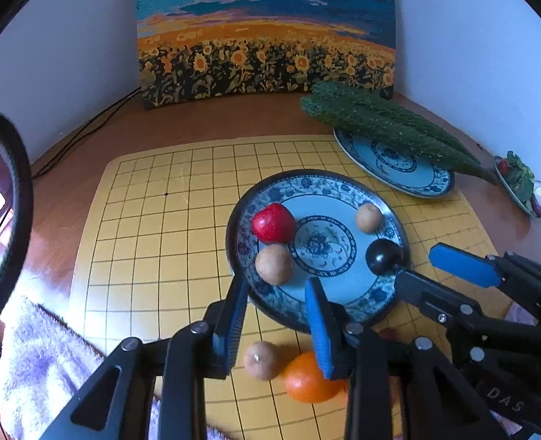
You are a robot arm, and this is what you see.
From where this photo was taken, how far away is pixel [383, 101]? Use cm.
Around 25.6 cm
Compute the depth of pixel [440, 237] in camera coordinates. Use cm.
Around 19.9 cm
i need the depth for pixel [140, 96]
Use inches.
Around 14.0 in
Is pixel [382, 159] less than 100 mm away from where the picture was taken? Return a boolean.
False
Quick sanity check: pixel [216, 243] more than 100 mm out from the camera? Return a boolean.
True
